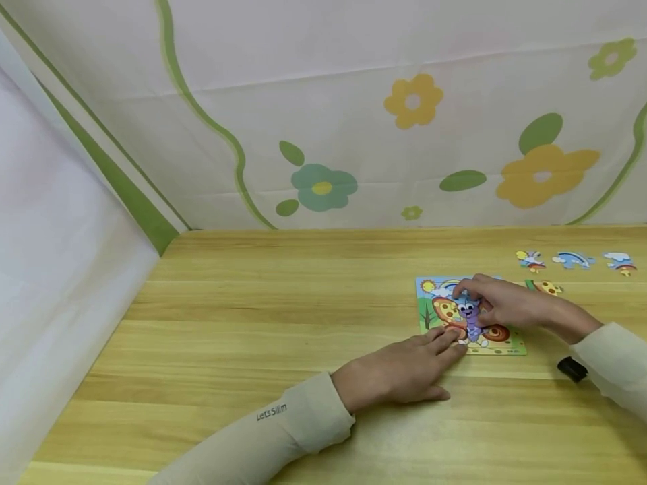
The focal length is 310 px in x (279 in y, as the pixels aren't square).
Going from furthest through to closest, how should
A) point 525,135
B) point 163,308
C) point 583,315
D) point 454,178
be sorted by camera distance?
point 163,308 > point 454,178 > point 525,135 > point 583,315

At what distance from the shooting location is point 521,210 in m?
0.56

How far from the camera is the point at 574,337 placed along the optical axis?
0.34 metres

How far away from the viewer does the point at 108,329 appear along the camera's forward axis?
56.8 cm

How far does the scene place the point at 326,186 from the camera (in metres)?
0.58

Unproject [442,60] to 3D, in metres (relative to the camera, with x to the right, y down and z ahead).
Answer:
(0.149, -0.254, 0.379)

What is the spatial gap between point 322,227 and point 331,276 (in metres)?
0.15

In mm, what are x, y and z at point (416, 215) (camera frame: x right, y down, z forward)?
(188, -61, 615)

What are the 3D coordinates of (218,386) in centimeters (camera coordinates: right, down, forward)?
(-15.0, 23.3, 47.2)

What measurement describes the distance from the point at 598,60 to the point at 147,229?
31.90 inches

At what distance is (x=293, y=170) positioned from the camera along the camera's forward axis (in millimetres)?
557

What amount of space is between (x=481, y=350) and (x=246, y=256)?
46.6 centimetres

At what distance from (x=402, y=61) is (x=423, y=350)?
410mm

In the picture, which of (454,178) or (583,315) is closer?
(583,315)

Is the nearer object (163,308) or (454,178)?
(454,178)

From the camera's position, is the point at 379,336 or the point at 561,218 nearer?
the point at 379,336

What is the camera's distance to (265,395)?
45.5 centimetres

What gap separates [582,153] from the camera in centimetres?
45.5

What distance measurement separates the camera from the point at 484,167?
500 mm

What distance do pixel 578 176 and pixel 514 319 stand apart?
31.5 centimetres

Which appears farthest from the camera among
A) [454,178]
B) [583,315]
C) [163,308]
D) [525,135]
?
[163,308]

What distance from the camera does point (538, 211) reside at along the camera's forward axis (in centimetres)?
56.1

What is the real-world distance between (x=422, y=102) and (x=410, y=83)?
0.113 ft
